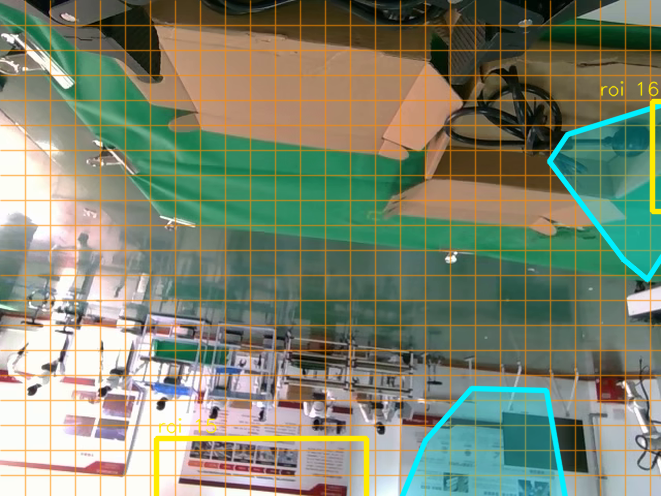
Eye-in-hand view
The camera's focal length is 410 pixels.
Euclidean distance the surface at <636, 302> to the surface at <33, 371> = 7.74 m
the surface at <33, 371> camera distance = 6.26 m
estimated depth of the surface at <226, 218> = 0.83 m
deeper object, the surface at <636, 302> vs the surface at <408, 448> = The surface at <408, 448>
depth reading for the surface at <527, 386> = 6.73 m
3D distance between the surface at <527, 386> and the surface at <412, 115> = 7.53 m
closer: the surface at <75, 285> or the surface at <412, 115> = The surface at <412, 115>
